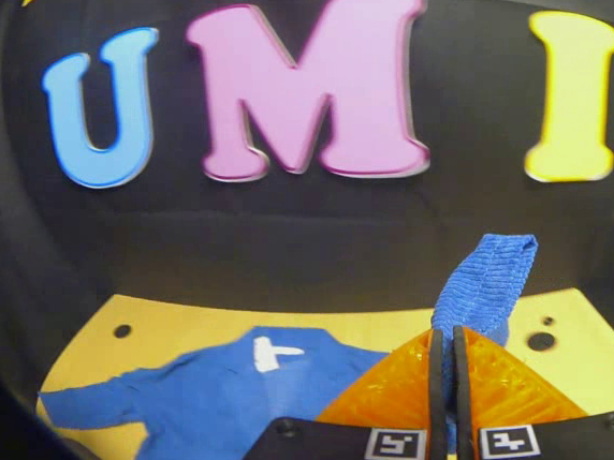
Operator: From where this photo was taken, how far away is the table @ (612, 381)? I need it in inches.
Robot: Approx. 13.0 inches
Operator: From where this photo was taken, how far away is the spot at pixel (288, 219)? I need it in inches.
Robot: Approx. 24.2 inches
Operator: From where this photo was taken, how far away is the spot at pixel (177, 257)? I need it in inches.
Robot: Approx. 28.1 inches
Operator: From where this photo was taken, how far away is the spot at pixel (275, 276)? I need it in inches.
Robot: Approx. 27.0 inches
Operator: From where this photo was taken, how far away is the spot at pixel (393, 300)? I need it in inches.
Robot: Approx. 25.9 inches
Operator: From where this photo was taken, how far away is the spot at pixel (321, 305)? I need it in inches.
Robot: Approx. 27.5 inches
